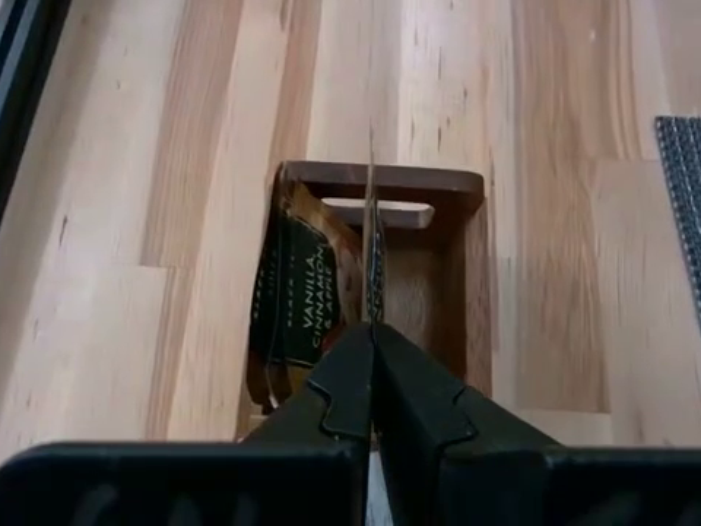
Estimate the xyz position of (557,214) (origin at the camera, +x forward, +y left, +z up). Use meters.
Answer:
(0.206, -0.089, 0.021)

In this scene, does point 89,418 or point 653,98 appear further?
point 653,98

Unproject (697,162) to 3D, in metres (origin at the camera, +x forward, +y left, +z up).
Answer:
(0.214, -0.154, 0.045)

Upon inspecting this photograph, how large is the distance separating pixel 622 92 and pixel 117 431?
0.265 meters

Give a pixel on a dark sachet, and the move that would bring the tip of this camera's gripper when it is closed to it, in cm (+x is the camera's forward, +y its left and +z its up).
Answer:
(300, 298), offset (0.7, 1.9, 1.1)

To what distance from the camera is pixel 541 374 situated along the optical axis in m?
0.183

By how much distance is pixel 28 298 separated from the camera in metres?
0.190

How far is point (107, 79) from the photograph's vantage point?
0.226 m

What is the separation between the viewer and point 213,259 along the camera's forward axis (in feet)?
0.648

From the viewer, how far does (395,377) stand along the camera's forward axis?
3.07 inches

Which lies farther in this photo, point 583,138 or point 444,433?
point 583,138

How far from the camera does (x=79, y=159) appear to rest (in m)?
0.211

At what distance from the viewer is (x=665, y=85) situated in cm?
22.8

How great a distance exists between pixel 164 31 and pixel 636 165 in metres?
0.235

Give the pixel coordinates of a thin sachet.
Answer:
(373, 250)

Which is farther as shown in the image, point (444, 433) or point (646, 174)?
point (646, 174)

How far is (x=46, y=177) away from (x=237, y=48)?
109mm

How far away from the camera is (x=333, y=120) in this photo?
0.222 m

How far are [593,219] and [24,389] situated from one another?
243 millimetres
